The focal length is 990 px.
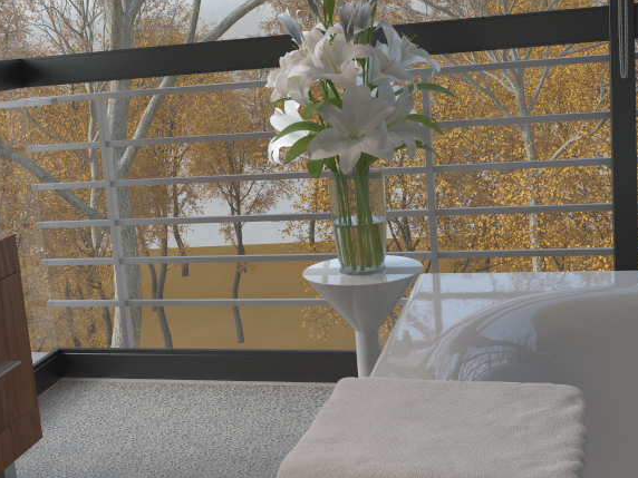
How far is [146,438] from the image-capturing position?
2779 millimetres

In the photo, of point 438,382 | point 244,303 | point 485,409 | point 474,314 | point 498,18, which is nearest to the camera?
point 485,409

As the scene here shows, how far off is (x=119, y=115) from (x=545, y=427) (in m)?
15.6

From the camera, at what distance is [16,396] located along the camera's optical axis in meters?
2.14

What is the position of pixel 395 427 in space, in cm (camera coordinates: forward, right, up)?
(117, 9, -22)

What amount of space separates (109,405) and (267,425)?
0.55 metres

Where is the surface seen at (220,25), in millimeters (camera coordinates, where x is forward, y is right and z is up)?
(15298, -1540, 3341)

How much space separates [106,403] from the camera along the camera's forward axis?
3064mm

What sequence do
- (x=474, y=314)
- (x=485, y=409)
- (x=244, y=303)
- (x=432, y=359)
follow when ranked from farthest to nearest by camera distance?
(x=244, y=303) → (x=474, y=314) → (x=432, y=359) → (x=485, y=409)

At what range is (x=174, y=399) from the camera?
306 cm

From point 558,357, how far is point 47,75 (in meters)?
1.88

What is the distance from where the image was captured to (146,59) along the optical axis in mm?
3015

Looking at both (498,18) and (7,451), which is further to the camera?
(498,18)

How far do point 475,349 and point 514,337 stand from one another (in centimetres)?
14

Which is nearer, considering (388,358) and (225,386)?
(388,358)

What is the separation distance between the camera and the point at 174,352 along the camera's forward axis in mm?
3217

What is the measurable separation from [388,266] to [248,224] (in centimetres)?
269

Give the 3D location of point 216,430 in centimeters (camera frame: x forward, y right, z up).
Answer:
(280, -29, -54)

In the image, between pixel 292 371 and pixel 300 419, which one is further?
pixel 292 371

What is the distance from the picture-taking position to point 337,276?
8.16ft

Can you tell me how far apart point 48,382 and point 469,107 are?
47858 mm

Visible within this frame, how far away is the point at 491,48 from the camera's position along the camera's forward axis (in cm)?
279

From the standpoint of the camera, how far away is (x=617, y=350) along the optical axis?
2060mm
